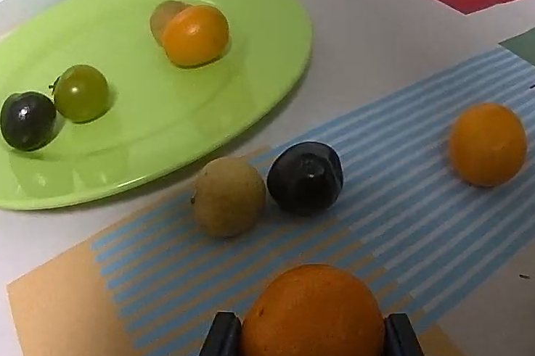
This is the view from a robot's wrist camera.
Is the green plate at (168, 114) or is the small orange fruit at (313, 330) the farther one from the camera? the green plate
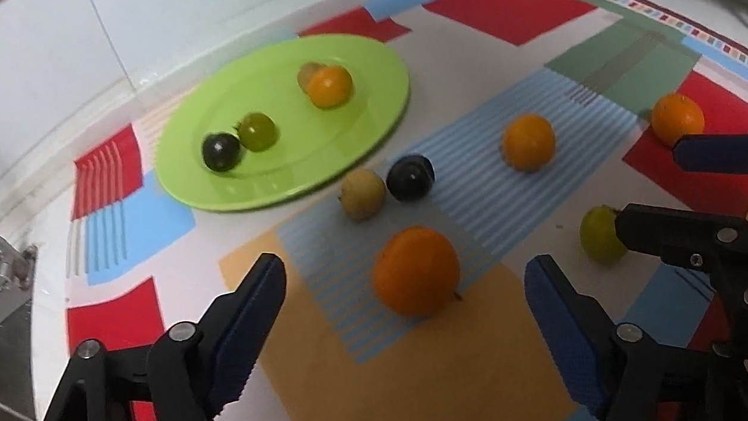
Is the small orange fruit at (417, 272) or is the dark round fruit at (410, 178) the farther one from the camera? the dark round fruit
